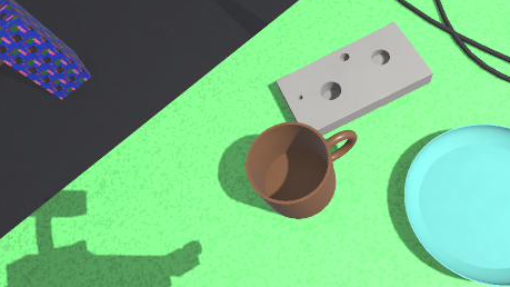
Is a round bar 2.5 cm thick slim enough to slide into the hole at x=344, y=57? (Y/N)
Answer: N
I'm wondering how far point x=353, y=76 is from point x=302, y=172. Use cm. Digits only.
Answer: 13.7
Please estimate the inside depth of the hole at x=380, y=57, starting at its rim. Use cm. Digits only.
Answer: 1.0
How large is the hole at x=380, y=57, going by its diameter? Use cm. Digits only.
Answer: 2.3
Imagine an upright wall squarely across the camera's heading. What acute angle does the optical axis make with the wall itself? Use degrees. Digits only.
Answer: 28
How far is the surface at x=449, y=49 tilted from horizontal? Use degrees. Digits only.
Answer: 0
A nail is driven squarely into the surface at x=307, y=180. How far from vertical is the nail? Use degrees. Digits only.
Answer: 0
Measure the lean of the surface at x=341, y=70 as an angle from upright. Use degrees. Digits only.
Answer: 90
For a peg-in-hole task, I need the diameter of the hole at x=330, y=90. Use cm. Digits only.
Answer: 2.6
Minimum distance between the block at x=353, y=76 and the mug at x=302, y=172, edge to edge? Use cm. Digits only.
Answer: 0.7
